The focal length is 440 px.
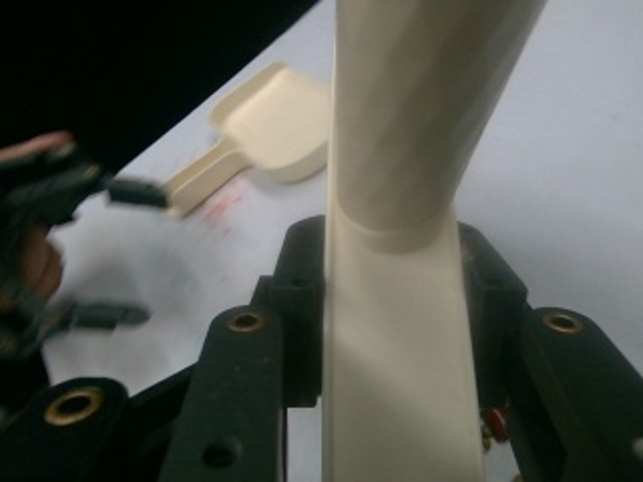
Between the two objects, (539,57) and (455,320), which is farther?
(539,57)

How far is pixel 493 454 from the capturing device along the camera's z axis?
162 mm

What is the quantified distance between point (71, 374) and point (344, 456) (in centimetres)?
29.7

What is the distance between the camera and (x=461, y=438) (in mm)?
68

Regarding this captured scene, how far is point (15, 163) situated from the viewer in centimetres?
26.4

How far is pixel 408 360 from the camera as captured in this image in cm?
7.7

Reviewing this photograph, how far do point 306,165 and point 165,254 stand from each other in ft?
0.43

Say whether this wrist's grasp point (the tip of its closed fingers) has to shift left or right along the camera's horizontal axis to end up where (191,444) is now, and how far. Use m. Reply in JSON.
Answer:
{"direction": "left", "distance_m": 0.030}

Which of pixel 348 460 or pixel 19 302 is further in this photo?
pixel 19 302

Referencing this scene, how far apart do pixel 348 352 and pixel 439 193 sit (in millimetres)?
34

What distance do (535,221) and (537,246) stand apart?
16mm

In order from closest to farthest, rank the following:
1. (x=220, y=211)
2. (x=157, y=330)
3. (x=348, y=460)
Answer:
(x=348, y=460), (x=157, y=330), (x=220, y=211)

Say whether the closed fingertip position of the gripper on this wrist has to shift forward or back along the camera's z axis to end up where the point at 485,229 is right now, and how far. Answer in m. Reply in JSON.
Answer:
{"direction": "forward", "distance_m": 0.116}

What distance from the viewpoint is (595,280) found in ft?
0.61

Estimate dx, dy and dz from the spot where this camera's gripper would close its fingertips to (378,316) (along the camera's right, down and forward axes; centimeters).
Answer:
(-0.4, 0.8, -2.9)

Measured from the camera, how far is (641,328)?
16.6 centimetres

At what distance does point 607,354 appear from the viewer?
6.2 centimetres

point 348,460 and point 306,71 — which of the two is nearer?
point 348,460

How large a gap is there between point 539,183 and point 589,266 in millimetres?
58

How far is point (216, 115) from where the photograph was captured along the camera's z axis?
431 millimetres

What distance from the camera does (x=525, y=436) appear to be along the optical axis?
6.9cm

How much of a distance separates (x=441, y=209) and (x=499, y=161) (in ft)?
0.61

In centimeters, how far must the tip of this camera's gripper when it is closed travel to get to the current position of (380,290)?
2.6

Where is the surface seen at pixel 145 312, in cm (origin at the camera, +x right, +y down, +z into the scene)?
(-9.9, 4.0, 25.2)

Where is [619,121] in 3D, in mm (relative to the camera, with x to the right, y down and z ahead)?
(166, -66, 232)

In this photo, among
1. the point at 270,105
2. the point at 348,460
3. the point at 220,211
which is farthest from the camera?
the point at 270,105

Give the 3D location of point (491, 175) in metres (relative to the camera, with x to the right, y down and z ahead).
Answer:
(0.099, -0.038, 0.249)
